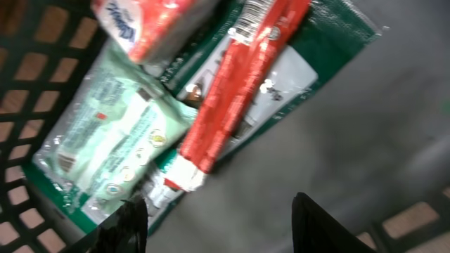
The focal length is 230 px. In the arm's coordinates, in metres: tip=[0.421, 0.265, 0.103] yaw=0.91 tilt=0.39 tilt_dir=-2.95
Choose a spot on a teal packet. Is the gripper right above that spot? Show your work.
Teal packet: pixel (336, 31)
Going straight down, the gripper lands at: (256, 150)
Offset right in the picture ≈ 0.047 m
Offset up in the picture ≈ 0.082 m
Picture right, in the arm's axes = (cos(yaw), sin(yaw)) = (cos(0.91), sin(0.91)) = (0.614, 0.790)
Picture up, in the arm's axes = (-sin(yaw), cos(yaw)) = (-0.790, 0.614)
Move = offset right × picture right + offset up × picture up = 0.047 × (0.614, 0.790) + 0.082 × (-0.790, 0.614) = (-0.036, 0.087) m
Goal = tip + move = (0.421, 0.265) + (-0.036, 0.087) = (0.385, 0.352) m
Distance to move = √((-0.036)² + 0.087²) = 0.094 m
Lined up (within 0.02 m)? 0.094 ≥ 0.02, so no
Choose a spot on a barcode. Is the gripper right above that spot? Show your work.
Barcode: pixel (244, 29)
Going straight down, the gripper lands at: (256, 150)
Offset right in the picture ≈ -0.007 m
Offset up in the picture ≈ 0.083 m
Picture right, in the arm's axes = (cos(yaw), sin(yaw)) = (cos(0.91), sin(0.91)) = (0.614, 0.790)
Picture up, in the arm's axes = (-sin(yaw), cos(yaw)) = (-0.790, 0.614)
Move = offset right × picture right + offset up × picture up = -0.007 × (0.614, 0.790) + 0.083 × (-0.790, 0.614) = (-0.070, 0.045) m
Goal = tip + move = (0.421, 0.265) + (-0.070, 0.045) = (0.351, 0.310) m
Distance to move = √((-0.070)² + 0.045²) = 0.083 m
Lined up (within 0.02 m)? 0.083 ≥ 0.02, so no
